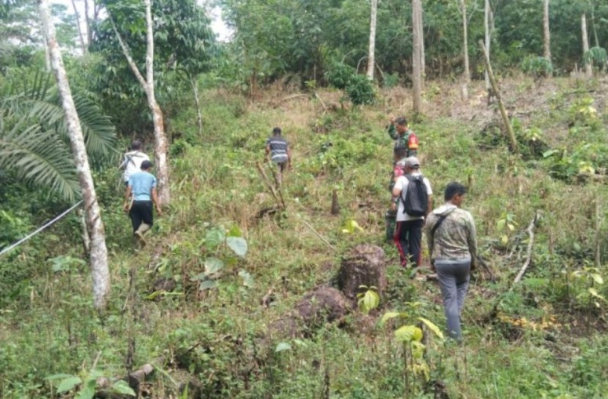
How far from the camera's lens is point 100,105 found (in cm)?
1310

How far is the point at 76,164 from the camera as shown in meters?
6.47

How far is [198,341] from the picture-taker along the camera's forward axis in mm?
4988

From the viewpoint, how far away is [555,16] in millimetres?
23312

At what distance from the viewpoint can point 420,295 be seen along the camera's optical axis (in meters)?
6.48

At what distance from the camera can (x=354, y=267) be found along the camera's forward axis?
6.37 metres

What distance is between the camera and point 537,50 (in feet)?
76.4

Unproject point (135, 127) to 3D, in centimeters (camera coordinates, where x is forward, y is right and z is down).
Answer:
(1419, -425, -182)

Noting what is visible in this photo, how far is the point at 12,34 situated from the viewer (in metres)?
23.4

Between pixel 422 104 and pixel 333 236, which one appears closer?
pixel 333 236

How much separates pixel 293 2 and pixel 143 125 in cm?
870

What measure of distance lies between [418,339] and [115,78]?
414 inches

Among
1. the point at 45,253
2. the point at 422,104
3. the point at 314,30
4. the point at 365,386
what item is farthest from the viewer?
the point at 314,30

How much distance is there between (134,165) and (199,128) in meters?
5.78

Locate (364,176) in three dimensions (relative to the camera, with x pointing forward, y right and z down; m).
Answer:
(10.62, 1.14, -0.43)

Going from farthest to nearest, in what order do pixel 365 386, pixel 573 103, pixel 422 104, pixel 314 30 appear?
pixel 314 30, pixel 422 104, pixel 573 103, pixel 365 386

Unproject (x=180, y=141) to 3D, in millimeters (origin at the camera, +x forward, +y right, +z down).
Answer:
(13180, -2901, -1359)

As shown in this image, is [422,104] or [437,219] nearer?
[437,219]

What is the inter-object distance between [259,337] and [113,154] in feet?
18.6

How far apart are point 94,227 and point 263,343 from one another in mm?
2613

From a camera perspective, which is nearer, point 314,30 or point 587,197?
point 587,197

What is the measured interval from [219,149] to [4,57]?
22.3 feet

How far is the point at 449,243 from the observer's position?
5422mm
